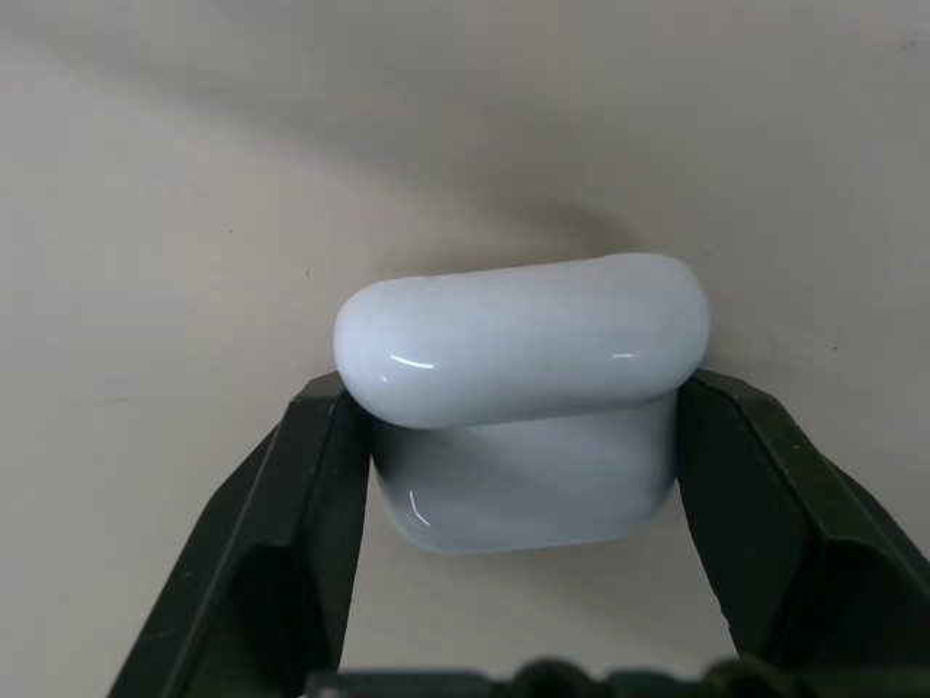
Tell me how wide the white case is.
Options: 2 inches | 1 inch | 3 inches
2 inches
